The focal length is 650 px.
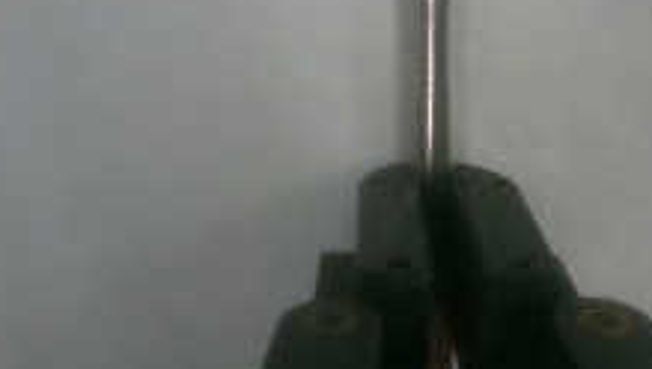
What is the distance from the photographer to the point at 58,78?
0.339 feet

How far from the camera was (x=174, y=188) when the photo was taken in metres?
0.108

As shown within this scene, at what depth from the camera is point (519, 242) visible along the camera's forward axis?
0.074 metres

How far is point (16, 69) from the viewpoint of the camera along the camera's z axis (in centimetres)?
10.3

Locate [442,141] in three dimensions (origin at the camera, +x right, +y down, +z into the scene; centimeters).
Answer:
(1.8, -0.7, 9.9)

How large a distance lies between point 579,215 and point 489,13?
0.038 meters

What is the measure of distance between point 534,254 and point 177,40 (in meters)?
0.063

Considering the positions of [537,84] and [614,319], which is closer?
[614,319]

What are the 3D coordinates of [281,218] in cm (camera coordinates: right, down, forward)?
(-0.7, 0.6, 10.9)

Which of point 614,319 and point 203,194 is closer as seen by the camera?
point 614,319

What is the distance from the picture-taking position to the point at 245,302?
113 mm

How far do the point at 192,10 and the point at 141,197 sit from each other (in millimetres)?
31

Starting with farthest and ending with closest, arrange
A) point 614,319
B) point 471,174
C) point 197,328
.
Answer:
point 197,328 > point 471,174 > point 614,319

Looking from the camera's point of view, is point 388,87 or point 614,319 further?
point 388,87

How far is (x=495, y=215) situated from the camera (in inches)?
3.16

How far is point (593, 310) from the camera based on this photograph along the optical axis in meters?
0.065

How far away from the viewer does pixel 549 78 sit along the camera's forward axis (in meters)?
0.104

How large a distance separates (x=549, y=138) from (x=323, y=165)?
0.038m

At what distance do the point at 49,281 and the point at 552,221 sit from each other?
0.086 meters

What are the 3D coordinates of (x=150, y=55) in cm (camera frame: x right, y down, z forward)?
(-2.7, -2.0, 10.3)

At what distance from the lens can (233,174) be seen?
0.107 meters

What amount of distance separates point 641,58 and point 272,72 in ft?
0.199

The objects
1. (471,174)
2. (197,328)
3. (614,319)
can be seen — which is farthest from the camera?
(197,328)
